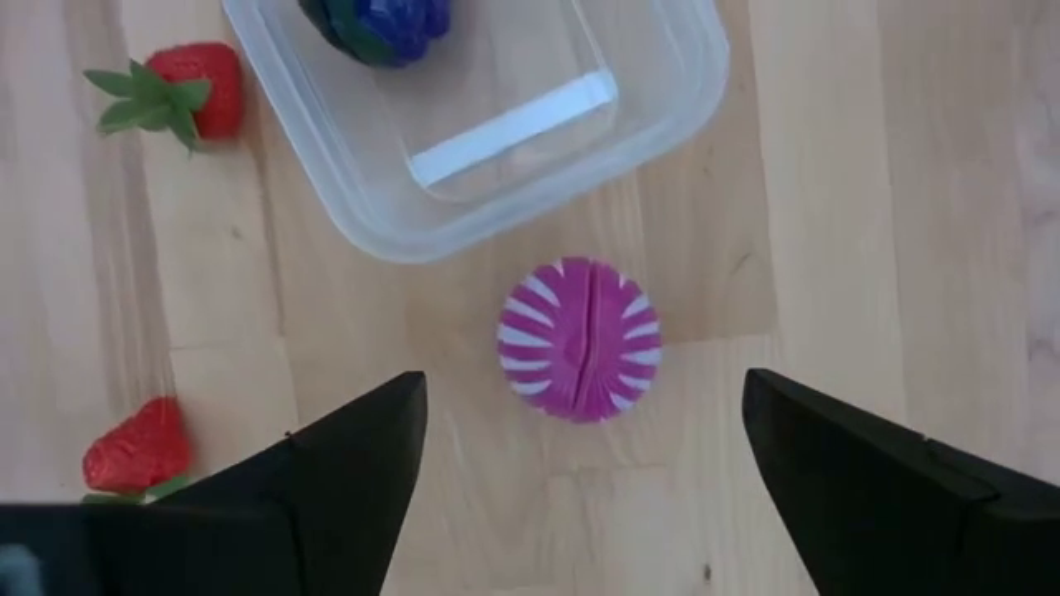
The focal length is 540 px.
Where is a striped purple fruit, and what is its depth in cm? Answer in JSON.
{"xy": [578, 338], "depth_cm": 16.1}
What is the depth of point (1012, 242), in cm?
19.9
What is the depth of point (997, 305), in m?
0.201
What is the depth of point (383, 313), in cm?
20.4
